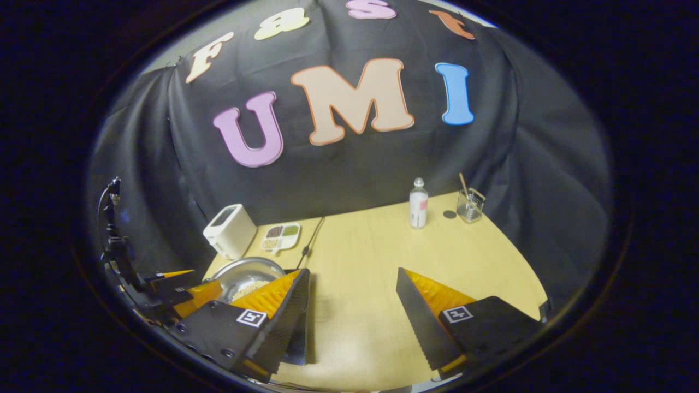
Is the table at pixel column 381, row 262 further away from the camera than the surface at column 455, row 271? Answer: yes
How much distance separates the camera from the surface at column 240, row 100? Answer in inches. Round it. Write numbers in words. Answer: sixteen inches
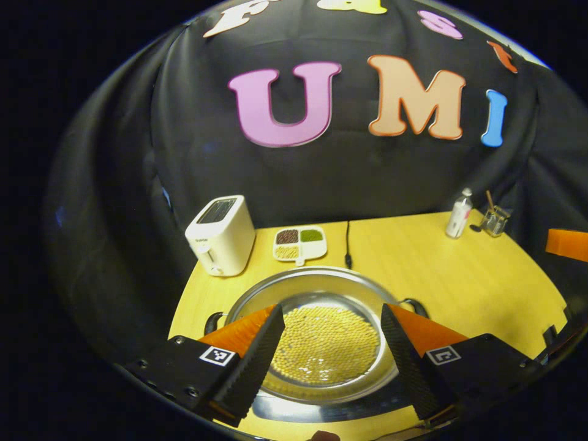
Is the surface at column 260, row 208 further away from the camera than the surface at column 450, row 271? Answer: yes
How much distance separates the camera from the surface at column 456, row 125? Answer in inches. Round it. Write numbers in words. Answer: fifteen inches
